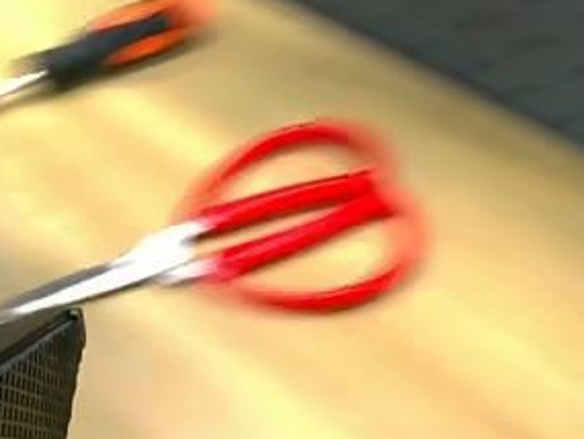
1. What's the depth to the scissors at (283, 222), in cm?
Somewhere near 32.7cm.
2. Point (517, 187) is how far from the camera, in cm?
Maybe 33.1cm.
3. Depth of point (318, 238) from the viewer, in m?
0.315m.
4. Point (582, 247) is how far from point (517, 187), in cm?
About 3.7cm apart.
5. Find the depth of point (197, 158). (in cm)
35.3cm, roughly.
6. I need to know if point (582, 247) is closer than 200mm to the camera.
nope
